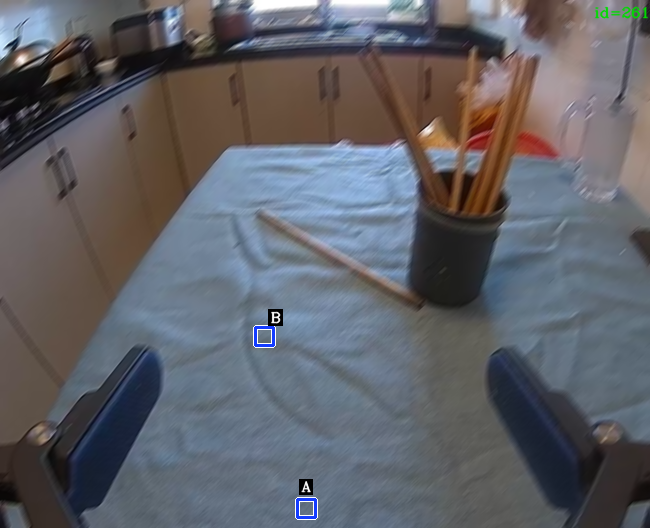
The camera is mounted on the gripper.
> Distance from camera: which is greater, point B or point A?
point B
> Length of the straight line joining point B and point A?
15.3 cm
